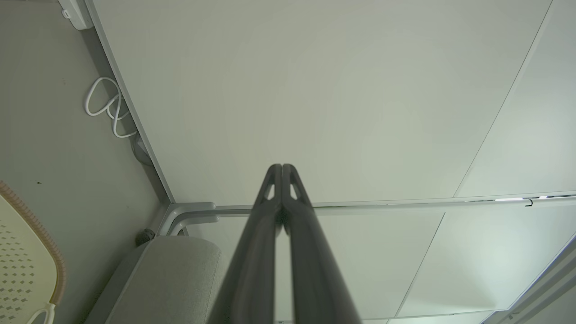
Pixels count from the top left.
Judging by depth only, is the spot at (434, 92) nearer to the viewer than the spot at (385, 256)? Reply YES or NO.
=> YES.
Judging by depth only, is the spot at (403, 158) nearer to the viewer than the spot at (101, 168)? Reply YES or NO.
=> NO.
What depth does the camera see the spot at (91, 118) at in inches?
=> 23.7 inches or so.
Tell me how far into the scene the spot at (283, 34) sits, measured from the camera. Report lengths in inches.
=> The camera is 22.6 inches from the spot at (283, 34).
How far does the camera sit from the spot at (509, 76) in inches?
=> I'd estimate 24.9 inches.
